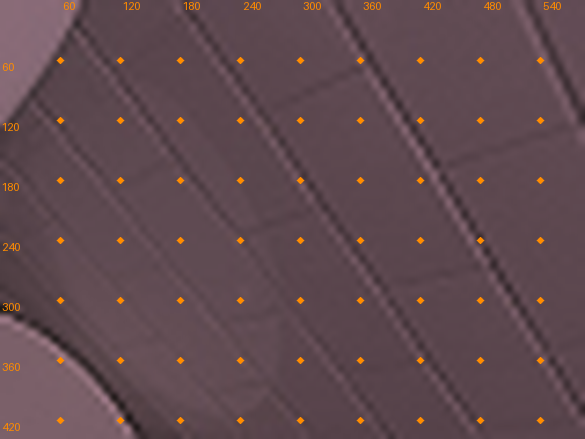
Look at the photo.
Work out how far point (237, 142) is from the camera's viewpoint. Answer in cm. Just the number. 44.2
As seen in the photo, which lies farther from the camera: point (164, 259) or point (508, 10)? point (164, 259)
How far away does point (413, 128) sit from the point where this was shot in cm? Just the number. 40.1
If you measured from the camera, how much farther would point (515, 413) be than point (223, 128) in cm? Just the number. 7.8
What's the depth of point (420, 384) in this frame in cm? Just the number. 53.0
